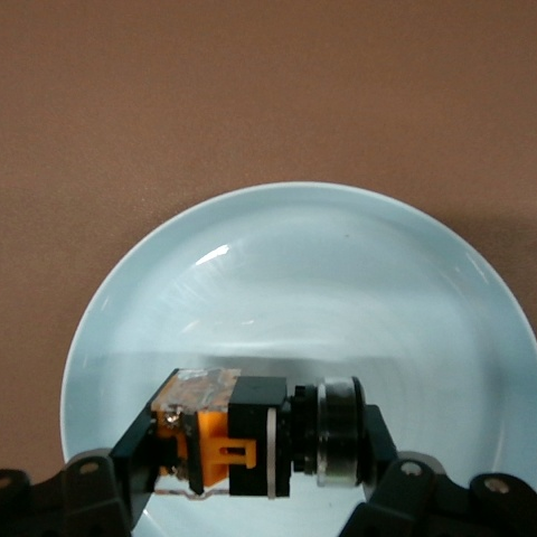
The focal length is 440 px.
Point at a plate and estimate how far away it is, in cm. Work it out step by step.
Pixel: (305, 282)
Edge pixels: (84, 314), (536, 344)
Apparent size = √((536 − 84)² + (344 − 314)²) = 453 px
Real size ≈ 16.9 cm
Depth = focal length × real size ÷ apparent size = 440 × 16.9 ÷ 453 = 16.4 cm
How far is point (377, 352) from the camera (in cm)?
17.5
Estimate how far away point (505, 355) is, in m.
0.17
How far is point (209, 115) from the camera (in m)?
0.18
